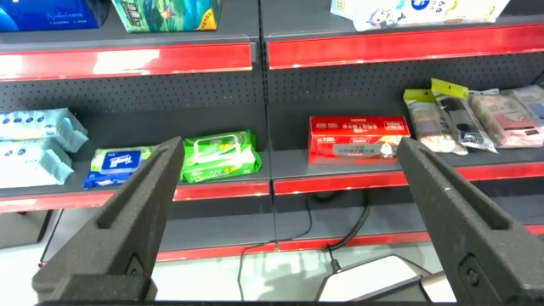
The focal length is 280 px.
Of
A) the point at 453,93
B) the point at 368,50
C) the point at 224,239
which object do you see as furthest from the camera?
the point at 224,239

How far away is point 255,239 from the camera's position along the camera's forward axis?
0.881 meters

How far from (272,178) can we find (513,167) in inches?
23.64

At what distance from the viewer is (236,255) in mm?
904

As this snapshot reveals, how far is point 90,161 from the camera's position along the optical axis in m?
0.687

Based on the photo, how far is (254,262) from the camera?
91.9 centimetres

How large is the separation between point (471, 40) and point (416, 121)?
35.0 cm

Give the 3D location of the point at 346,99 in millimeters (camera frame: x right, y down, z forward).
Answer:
(210, -156, 784)

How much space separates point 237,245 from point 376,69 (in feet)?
2.163

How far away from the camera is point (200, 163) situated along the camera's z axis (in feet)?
1.970

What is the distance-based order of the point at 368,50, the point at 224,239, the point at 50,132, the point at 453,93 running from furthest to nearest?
the point at 224,239
the point at 453,93
the point at 50,132
the point at 368,50

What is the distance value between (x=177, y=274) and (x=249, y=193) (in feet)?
1.578

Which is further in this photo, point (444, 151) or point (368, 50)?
point (444, 151)

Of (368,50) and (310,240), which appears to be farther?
(310,240)

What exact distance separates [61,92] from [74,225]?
46.6 centimetres

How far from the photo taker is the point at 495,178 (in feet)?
2.272

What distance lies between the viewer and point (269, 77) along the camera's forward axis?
28.94 inches

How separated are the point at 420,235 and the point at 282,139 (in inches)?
23.60

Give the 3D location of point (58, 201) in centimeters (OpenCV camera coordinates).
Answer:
(-50.4, 11.2, 64.1)

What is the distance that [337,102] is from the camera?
779mm

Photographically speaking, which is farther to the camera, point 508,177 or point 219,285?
point 219,285

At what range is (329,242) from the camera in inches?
35.28

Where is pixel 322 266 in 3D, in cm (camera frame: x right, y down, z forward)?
(16.5, 36.9, 90.6)
